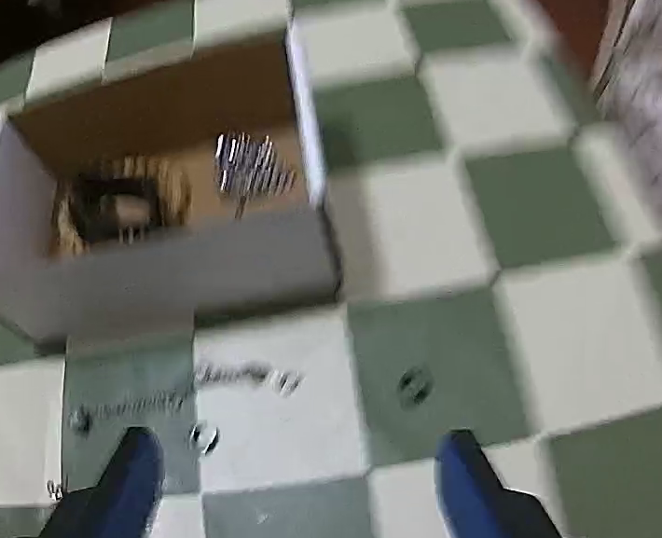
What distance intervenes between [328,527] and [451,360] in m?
0.094

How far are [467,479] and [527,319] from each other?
0.186 m

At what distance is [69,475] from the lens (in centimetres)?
25.6

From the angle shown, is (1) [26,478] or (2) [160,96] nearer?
(1) [26,478]

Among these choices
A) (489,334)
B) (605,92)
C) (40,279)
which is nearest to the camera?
(40,279)

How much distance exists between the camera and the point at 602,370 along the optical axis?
0.814 feet

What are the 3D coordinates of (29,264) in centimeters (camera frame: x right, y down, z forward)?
(-17.5, -0.4, 30.3)

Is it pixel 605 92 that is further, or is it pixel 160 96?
pixel 605 92

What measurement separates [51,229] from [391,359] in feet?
0.742

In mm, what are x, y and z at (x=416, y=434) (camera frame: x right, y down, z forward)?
(38, 73, 248)

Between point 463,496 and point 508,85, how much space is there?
30.9 cm

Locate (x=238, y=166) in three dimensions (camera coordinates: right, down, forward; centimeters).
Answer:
(-5.4, -6.0, 33.2)

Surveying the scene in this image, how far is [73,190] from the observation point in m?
0.300

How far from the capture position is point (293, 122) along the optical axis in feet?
1.131

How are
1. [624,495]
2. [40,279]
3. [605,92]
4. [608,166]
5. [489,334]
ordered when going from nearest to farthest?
1. [624,495]
2. [40,279]
3. [489,334]
4. [608,166]
5. [605,92]

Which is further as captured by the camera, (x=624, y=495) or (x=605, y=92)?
(x=605, y=92)

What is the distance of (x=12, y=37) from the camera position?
4.319 ft

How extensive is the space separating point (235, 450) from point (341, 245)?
118 millimetres

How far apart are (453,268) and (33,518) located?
0.826 feet

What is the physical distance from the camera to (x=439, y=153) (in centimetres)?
32.4

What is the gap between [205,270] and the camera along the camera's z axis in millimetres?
259

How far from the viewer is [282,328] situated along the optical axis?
282mm

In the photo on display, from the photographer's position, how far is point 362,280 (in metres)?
0.290
